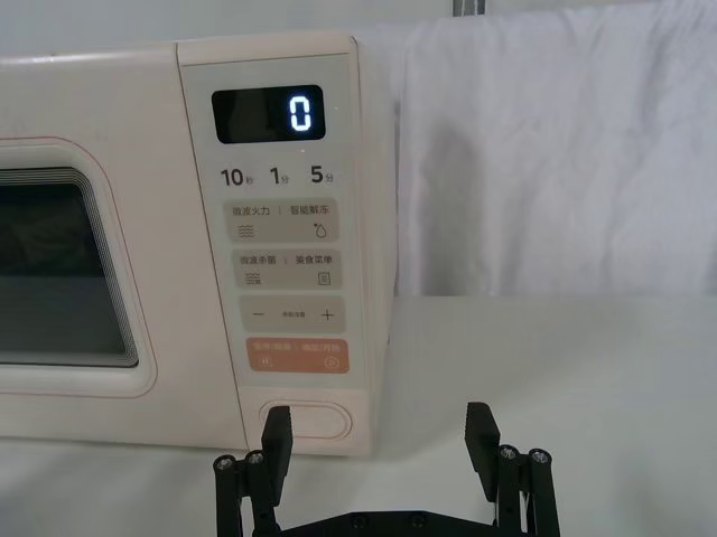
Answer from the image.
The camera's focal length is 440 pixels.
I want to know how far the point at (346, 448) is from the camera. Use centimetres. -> Its depth is about 27.8 centimetres.
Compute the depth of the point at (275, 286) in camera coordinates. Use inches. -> 9.4 inches or so.
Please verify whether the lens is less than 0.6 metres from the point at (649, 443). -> Yes.
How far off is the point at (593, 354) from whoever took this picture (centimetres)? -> Estimated at 39.8 centimetres.
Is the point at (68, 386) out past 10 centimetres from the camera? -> Yes.
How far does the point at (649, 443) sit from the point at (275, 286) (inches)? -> 10.8 inches or so.
